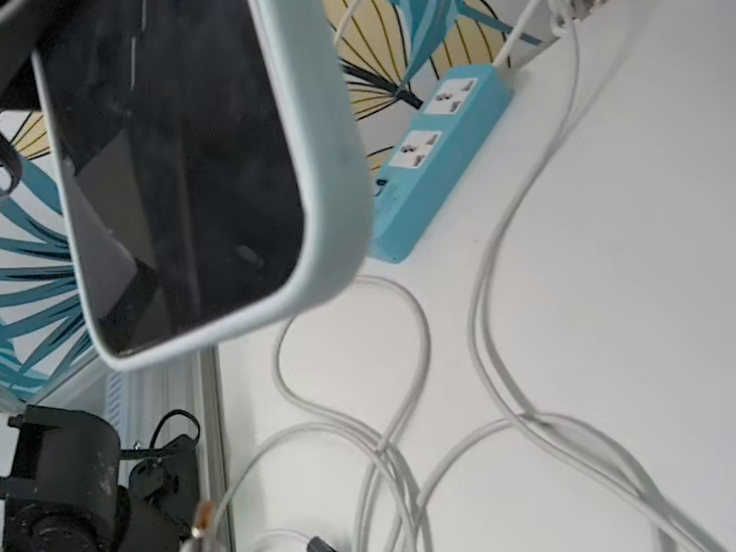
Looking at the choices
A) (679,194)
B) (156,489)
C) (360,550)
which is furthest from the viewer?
(156,489)

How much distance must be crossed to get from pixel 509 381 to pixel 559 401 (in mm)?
32

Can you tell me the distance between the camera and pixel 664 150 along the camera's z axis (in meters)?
0.46

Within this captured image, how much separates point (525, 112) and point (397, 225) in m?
0.12

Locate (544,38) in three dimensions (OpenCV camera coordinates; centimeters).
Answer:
(13.1, -17.7, 59.4)

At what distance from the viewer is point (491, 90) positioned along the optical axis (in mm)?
553

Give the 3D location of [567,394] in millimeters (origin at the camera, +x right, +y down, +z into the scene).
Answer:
(99, 59, 396)

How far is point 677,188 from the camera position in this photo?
1.436ft

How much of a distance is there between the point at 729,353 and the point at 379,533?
0.19 metres

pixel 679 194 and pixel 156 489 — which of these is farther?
pixel 156 489

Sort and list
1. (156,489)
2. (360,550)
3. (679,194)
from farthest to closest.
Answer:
(156,489)
(679,194)
(360,550)

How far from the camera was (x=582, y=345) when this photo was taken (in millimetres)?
409

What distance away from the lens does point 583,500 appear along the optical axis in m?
0.36

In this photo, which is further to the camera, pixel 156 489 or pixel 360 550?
pixel 156 489

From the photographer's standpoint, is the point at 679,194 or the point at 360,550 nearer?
the point at 360,550

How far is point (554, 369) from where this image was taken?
40.9cm

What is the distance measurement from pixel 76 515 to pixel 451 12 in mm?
493

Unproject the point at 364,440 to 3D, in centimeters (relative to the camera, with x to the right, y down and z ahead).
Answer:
(-0.7, 10.0, 44.8)

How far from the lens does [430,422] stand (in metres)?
0.43

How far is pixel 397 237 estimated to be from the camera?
0.52m

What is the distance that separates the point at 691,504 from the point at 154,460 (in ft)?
1.22

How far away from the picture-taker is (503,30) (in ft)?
2.13

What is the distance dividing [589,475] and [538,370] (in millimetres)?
72
